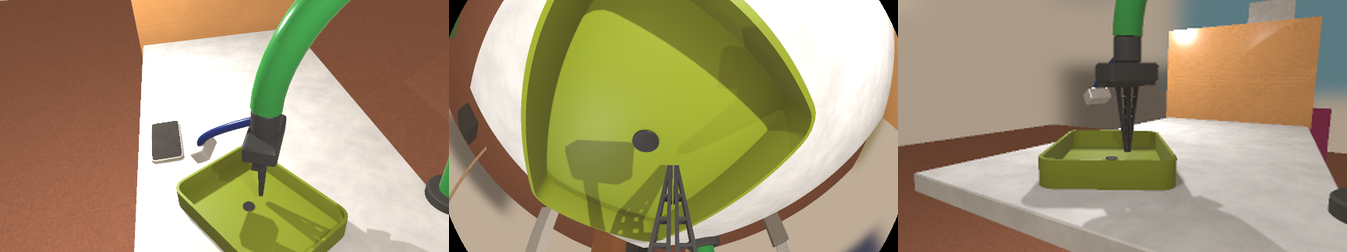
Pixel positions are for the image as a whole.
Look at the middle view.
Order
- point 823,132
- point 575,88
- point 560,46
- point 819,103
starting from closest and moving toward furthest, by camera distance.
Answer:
1. point 560,46
2. point 575,88
3. point 819,103
4. point 823,132

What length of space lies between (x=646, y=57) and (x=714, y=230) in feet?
1.151

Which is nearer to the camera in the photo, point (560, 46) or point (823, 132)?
point (560, 46)

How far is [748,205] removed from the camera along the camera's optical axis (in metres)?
0.216

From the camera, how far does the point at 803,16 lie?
0.230 feet

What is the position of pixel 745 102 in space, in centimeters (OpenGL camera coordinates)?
(5.8, 1.9, -11.0)

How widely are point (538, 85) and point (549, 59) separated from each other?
19mm

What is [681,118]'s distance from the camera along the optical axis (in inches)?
4.53

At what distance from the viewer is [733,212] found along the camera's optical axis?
0.223m

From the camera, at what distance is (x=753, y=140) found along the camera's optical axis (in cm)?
13.2

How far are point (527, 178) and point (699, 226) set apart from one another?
2.397 metres

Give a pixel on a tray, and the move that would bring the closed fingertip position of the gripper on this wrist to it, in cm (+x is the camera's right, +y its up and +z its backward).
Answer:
(663, 90), offset (-0.7, 6.1, 2.1)

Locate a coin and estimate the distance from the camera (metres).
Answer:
(646, 140), 0.122 metres

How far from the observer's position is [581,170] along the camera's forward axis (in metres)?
0.142

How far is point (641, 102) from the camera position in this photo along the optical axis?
4.18 inches

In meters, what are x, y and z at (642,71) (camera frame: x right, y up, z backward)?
(-0.021, 0.036, -0.095)

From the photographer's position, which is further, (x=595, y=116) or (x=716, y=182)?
(x=716, y=182)

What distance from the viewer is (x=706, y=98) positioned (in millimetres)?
107
